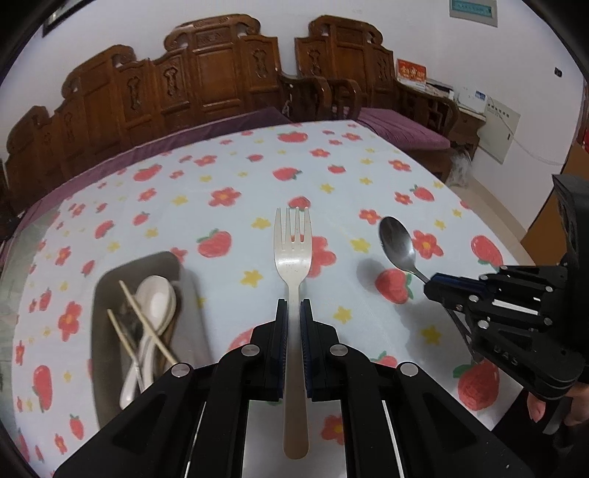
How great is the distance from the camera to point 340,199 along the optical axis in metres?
0.361

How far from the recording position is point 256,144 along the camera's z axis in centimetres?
50.7

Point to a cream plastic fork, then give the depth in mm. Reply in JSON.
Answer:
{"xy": [292, 250], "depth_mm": 152}

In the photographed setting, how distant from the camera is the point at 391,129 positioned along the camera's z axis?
33.20 inches

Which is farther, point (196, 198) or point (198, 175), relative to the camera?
point (198, 175)

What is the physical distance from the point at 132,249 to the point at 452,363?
0.465 meters

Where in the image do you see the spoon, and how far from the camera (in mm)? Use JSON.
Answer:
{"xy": [398, 242], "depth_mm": 179}

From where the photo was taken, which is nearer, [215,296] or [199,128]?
[215,296]

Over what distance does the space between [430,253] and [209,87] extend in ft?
4.051

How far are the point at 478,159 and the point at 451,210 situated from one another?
1518 mm

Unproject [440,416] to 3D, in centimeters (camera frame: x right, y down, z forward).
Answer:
(4.4, 5.0, 4.3)

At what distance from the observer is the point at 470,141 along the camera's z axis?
43.99 inches

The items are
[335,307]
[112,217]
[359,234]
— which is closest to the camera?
[335,307]

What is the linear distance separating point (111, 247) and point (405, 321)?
45.1 centimetres

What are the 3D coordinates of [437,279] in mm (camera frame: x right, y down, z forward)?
(118, 25, 158)

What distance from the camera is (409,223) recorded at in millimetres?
326

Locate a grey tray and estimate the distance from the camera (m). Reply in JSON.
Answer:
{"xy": [191, 305], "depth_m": 0.234}

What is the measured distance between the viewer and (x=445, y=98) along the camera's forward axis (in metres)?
0.810

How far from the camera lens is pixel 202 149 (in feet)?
1.672

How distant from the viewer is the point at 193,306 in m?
0.233
